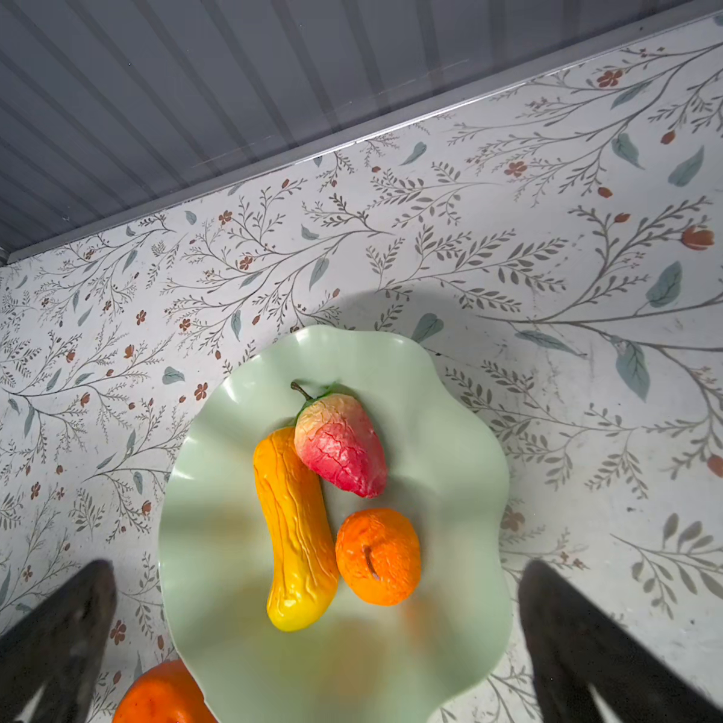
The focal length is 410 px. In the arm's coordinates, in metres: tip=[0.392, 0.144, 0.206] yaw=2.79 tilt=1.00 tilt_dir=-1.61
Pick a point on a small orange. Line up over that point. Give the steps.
Small orange: at (377, 543)
Spot straight below the gripper: (442, 571)
Error right in the image ≈ -0.033 m
Error up in the image ≈ 0.014 m
Image right, in the arm's axes = (cos(yaw), sin(yaw)) = (cos(2.79), sin(2.79)) = (-0.939, 0.344)
Image up, in the arm's axes = (-sin(yaw), cos(yaw)) = (-0.344, -0.939)
Move = error right × image right + error up × image up = -0.033 × (-0.939, 0.344) + 0.014 × (-0.344, -0.939) = (0.026, -0.024) m
New position = tip + move = (0.392, 0.144) + (0.026, -0.024) = (0.418, 0.120) m
Length of the move = √(0.026² + (-0.024)²) = 0.035 m
Lined up to begin with (within 0.02 m)? 0.035 ≥ 0.02, so no
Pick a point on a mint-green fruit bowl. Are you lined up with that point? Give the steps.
Mint-green fruit bowl: at (377, 664)
Spot straight below the gripper: (442, 571)
Error right in the image ≈ -0.043 m
Error up in the image ≈ -0.043 m
Image right, in the arm's axes = (cos(yaw), sin(yaw)) = (cos(2.79), sin(2.79)) = (-0.939, 0.344)
Image up, in the arm's axes = (-sin(yaw), cos(yaw)) = (-0.344, -0.939)
Move = error right × image right + error up × image up = -0.043 × (-0.939, 0.344) + (-0.043) × (-0.344, -0.939) = (0.055, 0.026) m
New position = tip + move = (0.392, 0.144) + (0.055, 0.026) = (0.447, 0.170) m
Length of the move = √(0.055² + 0.026²) = 0.061 m
Lined up (within 0.02 m)? 0.061 ≥ 0.02, so no
